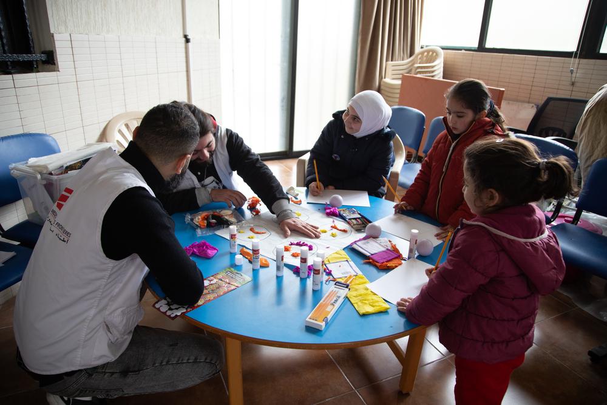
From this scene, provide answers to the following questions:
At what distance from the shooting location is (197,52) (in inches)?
134

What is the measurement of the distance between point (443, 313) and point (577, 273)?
2005mm

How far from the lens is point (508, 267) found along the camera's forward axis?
3.68ft

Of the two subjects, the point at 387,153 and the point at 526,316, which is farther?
the point at 387,153

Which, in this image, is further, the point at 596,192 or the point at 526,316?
the point at 596,192

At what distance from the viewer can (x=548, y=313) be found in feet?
7.62

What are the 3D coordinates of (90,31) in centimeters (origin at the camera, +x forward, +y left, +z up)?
(242, 129, 103)

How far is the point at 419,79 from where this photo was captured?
4.29 m

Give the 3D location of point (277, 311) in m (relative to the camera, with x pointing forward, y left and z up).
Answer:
(1.21, 0.08, -0.33)

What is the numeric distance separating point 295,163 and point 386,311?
3768mm

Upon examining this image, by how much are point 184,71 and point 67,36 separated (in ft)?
3.64

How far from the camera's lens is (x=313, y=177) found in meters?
2.34

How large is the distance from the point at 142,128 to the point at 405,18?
15.3 ft

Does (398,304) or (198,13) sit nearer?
(398,304)

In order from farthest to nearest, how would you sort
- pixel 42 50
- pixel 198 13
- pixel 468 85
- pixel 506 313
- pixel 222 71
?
1. pixel 222 71
2. pixel 198 13
3. pixel 42 50
4. pixel 468 85
5. pixel 506 313

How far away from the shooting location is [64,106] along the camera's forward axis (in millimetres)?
2295

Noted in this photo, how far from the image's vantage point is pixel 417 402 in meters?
1.69

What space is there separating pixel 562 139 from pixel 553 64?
1.26 meters

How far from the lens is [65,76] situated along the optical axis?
2281 mm

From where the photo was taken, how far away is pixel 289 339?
109cm

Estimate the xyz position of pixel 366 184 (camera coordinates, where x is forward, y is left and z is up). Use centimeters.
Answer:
(233, -37, 10)

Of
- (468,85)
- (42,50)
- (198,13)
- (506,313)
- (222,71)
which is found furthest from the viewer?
(222,71)

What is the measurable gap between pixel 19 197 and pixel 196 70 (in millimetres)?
1868
